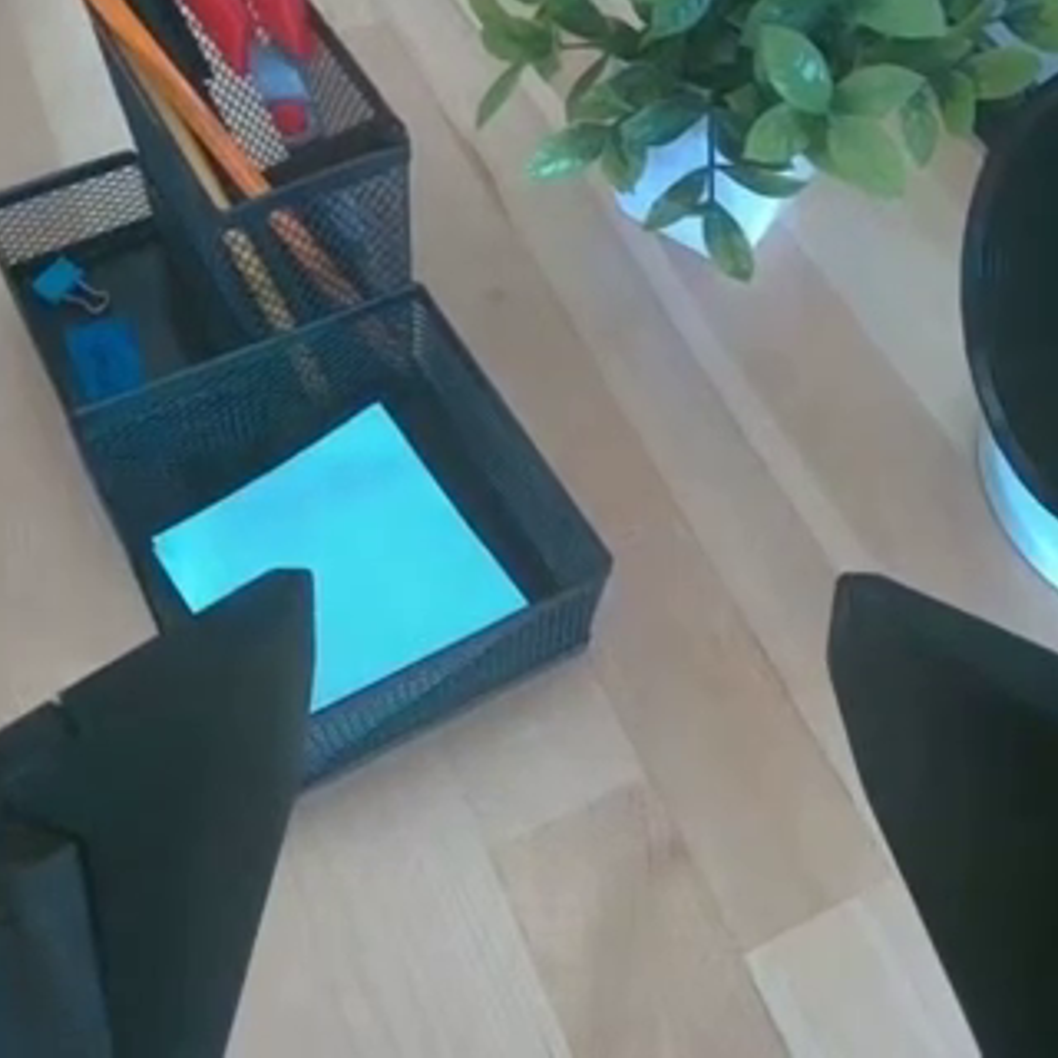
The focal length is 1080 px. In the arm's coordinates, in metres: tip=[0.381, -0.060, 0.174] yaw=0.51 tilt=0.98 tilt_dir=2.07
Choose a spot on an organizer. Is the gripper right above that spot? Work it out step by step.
Organizer: at (176, 441)
Going straight down, the gripper lands at: (510, 975)
Gap right in the picture ~ -0.098 m
Gap up in the picture ~ 0.138 m
Picture right, in the arm's axes = (cos(yaw), sin(yaw)) = (cos(0.51), sin(0.51)) = (0.873, 0.488)
Picture up, in the arm's axes = (-sin(yaw), cos(yaw)) = (-0.488, 0.873)
Move = gap right * picture right + gap up * picture up = -0.098 * (0.873, 0.488) + 0.138 * (-0.488, 0.873) = (-0.153, 0.073) m
New position = tip + move = (0.381, -0.060) + (-0.153, 0.073) = (0.228, 0.013) m
Length of the move = sqrt((-0.153)**2 + 0.073**2) = 0.170 m
Lined up (within 0.02 m)? 0.170 >= 0.02, so no
